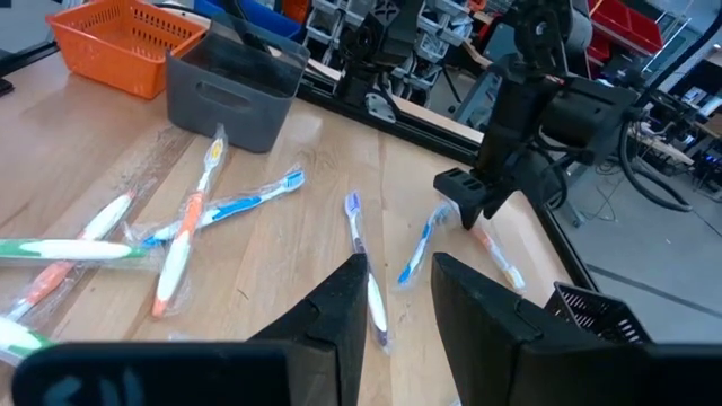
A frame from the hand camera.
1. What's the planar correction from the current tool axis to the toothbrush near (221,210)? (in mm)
Left by 145 millimetres, down by 69 millimetres.
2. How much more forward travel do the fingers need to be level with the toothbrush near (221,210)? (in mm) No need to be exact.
Approx. 223 millimetres.
